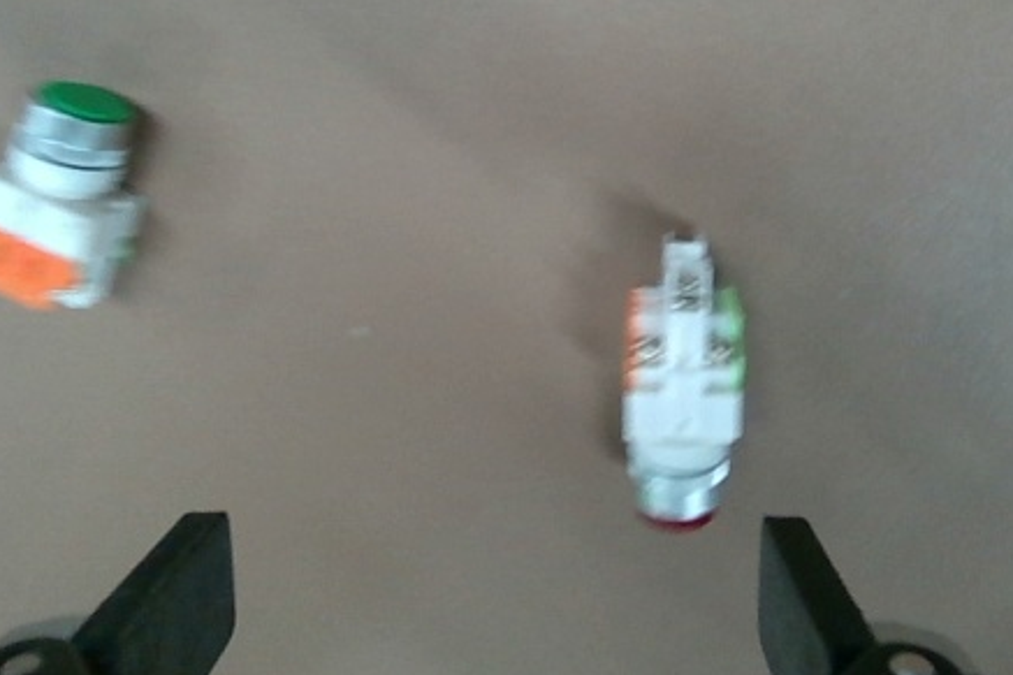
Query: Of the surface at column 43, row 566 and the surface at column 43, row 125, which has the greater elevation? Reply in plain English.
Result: The surface at column 43, row 125 is higher.
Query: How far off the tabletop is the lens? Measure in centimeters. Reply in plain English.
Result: It's 25.7 cm up.
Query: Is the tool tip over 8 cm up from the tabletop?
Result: Yes
